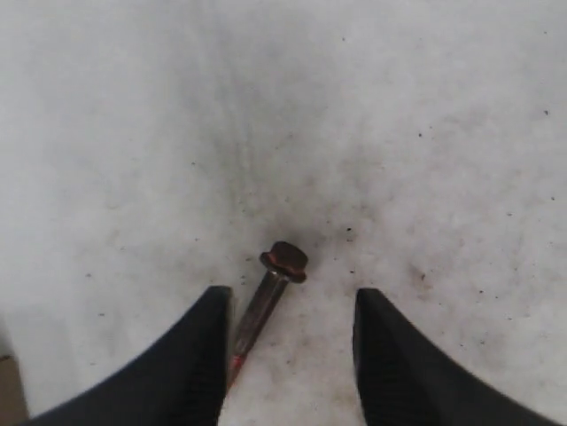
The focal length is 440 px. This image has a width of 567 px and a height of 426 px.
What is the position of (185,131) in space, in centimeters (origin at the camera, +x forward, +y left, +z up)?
(17.0, 3.8, 2.4)

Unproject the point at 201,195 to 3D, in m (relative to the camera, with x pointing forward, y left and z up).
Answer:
(0.169, 0.032, -0.001)

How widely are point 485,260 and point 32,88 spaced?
0.19m

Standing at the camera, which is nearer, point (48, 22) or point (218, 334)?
point (218, 334)

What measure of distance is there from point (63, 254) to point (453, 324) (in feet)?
0.49

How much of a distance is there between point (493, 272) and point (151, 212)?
5.05 inches

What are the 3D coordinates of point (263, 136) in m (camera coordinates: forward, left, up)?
(0.166, 0.008, 0.022)

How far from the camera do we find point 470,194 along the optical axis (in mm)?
156

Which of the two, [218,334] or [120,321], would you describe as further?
[120,321]

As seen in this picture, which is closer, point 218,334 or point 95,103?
point 218,334

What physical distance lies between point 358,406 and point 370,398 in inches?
2.72

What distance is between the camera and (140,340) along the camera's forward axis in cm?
17.1

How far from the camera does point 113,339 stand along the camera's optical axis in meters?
0.17

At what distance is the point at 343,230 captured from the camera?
16.2 cm

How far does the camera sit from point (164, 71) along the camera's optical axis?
0.17m

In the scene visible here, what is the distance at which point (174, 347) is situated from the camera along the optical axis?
82mm

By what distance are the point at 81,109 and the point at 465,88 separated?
146 mm

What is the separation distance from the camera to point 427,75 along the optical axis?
15.8 centimetres

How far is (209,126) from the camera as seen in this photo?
16.8cm

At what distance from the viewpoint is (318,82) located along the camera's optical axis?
163mm

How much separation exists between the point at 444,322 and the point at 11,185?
0.17m
